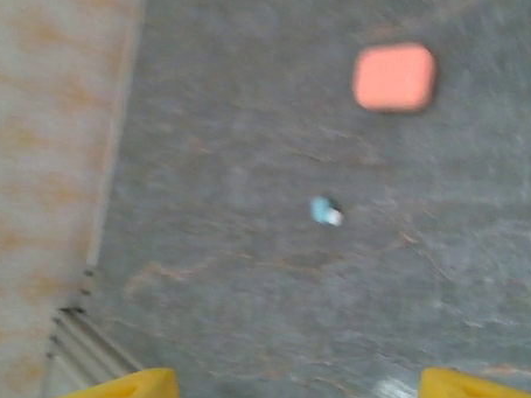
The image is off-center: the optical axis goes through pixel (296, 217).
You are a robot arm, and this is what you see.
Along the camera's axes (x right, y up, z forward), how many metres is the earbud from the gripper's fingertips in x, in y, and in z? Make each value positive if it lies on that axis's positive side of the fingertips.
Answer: [0.024, 0.040, 0.275]
